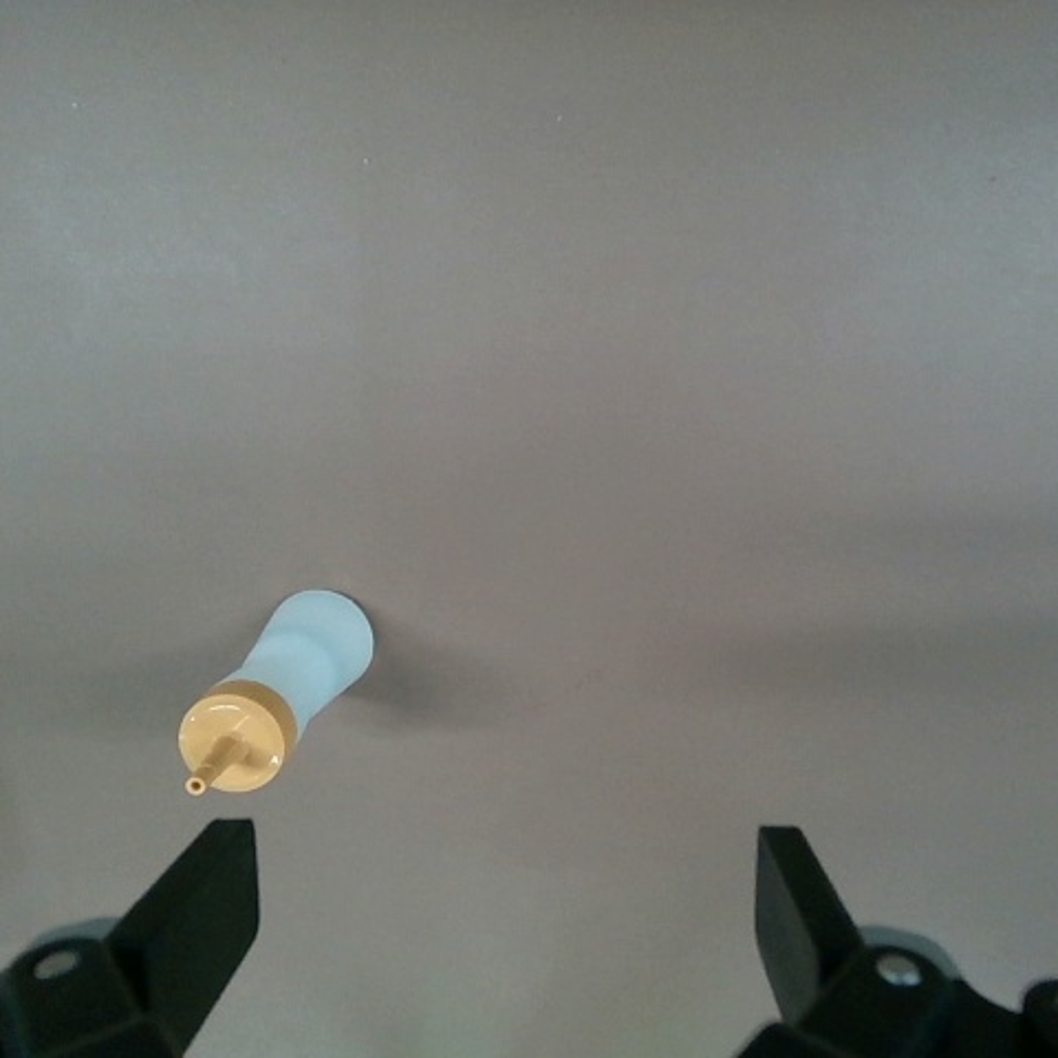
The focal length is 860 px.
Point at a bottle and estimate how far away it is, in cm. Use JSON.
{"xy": [281, 695], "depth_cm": 42.8}
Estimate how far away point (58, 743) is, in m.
0.59
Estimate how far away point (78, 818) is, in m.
0.60
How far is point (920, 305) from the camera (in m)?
0.52
